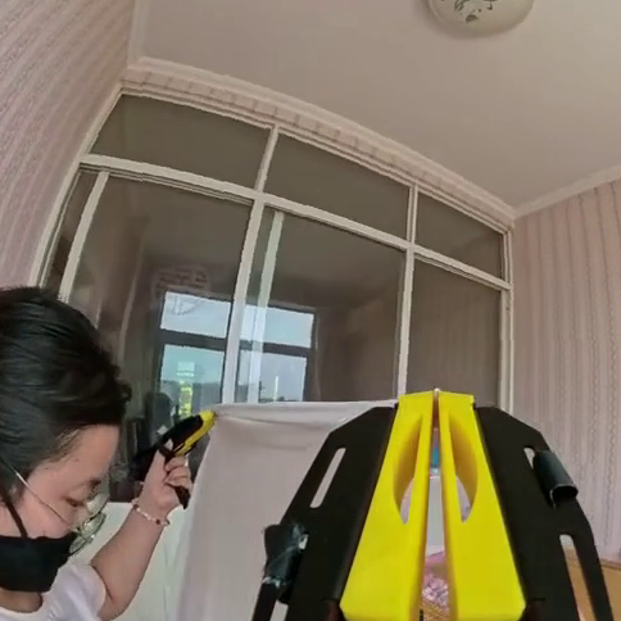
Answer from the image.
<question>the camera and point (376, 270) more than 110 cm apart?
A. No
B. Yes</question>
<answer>B.</answer>
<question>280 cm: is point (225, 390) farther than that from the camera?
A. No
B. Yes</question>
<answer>A.</answer>
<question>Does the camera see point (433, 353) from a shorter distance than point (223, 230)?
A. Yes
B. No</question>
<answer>B.</answer>
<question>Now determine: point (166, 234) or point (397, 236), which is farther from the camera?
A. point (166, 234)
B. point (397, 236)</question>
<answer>B.</answer>
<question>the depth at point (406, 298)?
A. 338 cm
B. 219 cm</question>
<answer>B.</answer>
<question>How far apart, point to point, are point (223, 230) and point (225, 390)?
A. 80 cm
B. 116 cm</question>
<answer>A.</answer>
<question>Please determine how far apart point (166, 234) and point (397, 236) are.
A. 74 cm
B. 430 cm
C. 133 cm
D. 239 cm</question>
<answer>C.</answer>
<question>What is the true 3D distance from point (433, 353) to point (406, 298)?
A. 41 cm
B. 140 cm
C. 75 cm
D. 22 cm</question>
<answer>A.</answer>
